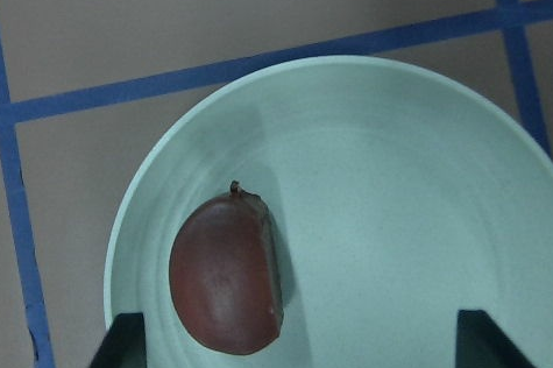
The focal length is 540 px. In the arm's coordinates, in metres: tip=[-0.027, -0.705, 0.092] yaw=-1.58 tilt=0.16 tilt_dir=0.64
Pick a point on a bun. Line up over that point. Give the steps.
Bun: pixel (226, 273)
Where the gripper would land: (301, 265)
Offset right in the image ≈ -0.028 m
Offset up in the image ≈ 0.005 m
Image right, in the arm's axes = (cos(yaw), sin(yaw)) = (cos(-1.58), sin(-1.58)) = (-0.009, -1.000)
Image up, in the arm's axes = (-sin(yaw), cos(yaw)) = (1.000, -0.009)
Move = offset right × image right + offset up × image up = -0.028 × (-0.009, -1.000) + 0.005 × (1.000, -0.009) = (0.005, 0.028) m
Target = tip + move = (-0.027, -0.705) + (0.005, 0.028) = (-0.022, -0.677) m
Length of the move = √(0.005² + 0.028²) = 0.028 m
Lined up to begin with (within 0.02 m)? 0.028 ≥ 0.02, so no
